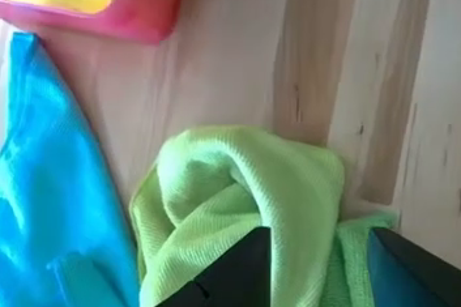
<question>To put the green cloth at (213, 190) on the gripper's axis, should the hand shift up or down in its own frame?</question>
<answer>Move the gripper down.</answer>
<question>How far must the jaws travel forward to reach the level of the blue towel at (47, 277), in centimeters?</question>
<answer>14.4 centimeters along the approach axis.</answer>
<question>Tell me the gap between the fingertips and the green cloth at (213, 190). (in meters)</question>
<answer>Estimated at 0.151 meters.</answer>
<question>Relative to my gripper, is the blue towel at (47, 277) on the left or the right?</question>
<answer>The answer is left.</answer>
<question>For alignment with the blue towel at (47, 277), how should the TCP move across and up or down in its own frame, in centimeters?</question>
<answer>You'd move 17.1 centimeters to the left and 10.5 centimeters down.</answer>
